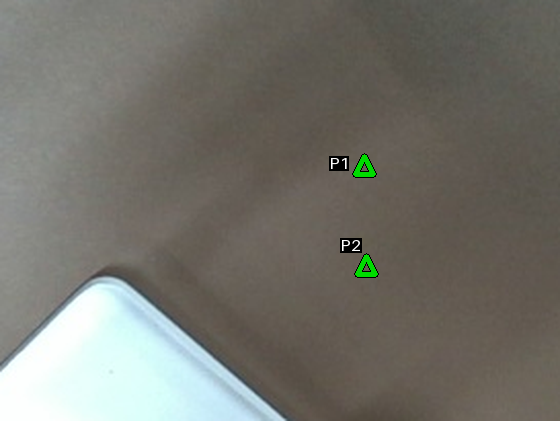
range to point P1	28 cm
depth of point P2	29 cm
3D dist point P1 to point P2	4 cm
